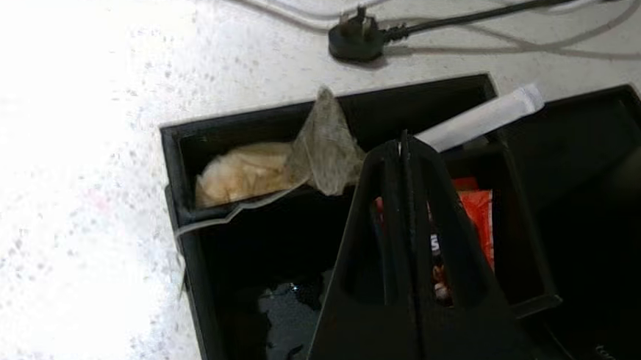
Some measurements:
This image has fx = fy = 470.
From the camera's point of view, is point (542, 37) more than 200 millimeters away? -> Yes.
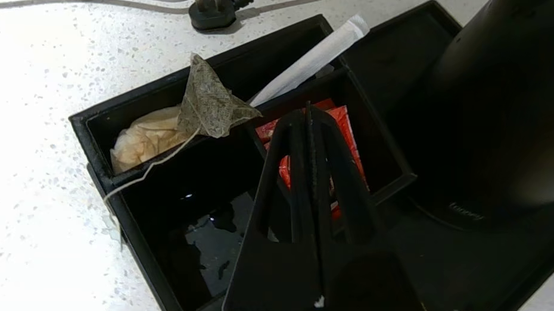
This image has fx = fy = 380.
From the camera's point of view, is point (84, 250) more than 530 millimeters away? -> No.
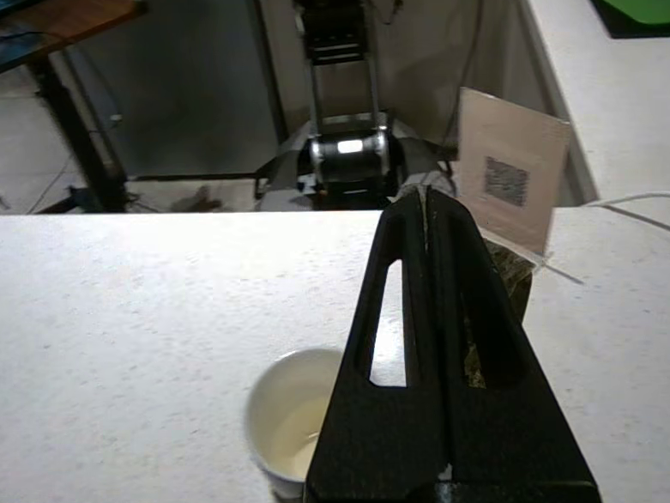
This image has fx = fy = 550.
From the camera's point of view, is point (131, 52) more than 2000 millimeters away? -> No.
